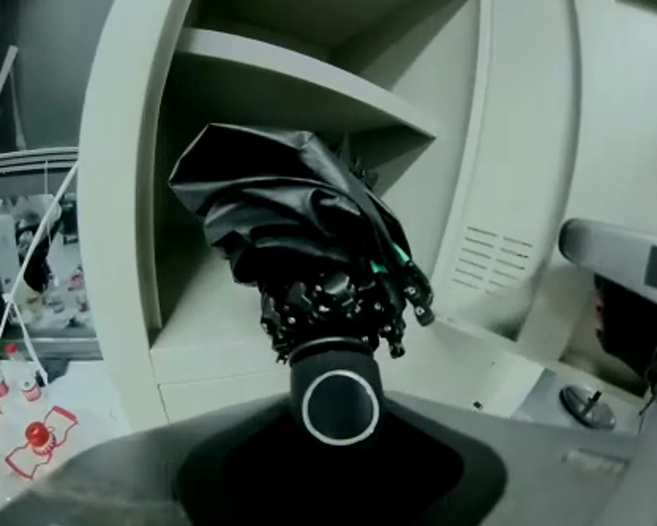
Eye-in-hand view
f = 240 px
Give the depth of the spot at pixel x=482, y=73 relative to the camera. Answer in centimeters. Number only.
16.9
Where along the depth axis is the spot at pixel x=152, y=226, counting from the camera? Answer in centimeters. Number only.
11.4
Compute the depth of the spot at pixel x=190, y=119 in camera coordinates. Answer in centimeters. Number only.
35.1
